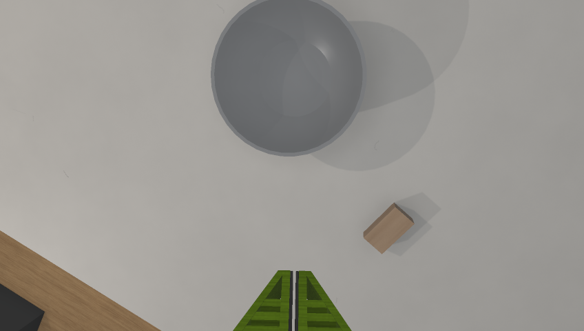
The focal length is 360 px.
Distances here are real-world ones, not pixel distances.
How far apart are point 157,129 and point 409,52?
23.9cm

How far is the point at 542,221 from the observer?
12.03 inches

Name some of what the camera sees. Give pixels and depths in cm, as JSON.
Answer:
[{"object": "block", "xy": [388, 228], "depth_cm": 31.7}, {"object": "bowl", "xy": [288, 76], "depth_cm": 31.4}]

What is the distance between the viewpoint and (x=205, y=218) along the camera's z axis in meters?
0.362

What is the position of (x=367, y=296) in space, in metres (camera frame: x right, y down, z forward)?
(0.072, 0.125, 0.349)

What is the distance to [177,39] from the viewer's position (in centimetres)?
32.9

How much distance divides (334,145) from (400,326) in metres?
0.186

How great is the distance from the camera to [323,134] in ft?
0.970

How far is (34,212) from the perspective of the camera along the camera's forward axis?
1.307ft

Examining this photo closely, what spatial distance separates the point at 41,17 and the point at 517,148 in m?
0.445

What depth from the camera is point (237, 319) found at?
38.1 cm

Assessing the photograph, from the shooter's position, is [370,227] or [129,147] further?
[129,147]

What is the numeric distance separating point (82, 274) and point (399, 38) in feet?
1.332

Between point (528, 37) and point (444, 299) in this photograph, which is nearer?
point (528, 37)

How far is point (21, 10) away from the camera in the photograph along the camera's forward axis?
0.350 meters

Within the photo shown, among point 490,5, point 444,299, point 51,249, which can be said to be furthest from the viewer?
point 51,249

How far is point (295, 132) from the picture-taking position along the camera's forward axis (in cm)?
31.1

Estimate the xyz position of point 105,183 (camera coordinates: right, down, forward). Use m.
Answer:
(-0.192, 0.018, 0.374)
